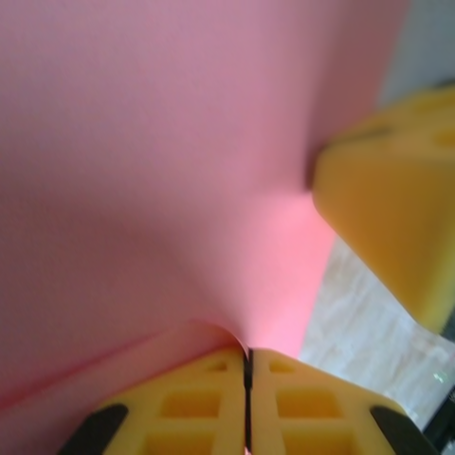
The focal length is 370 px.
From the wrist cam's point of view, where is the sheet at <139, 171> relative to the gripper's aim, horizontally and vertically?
left 1.8 centimetres, up 5.4 centimetres
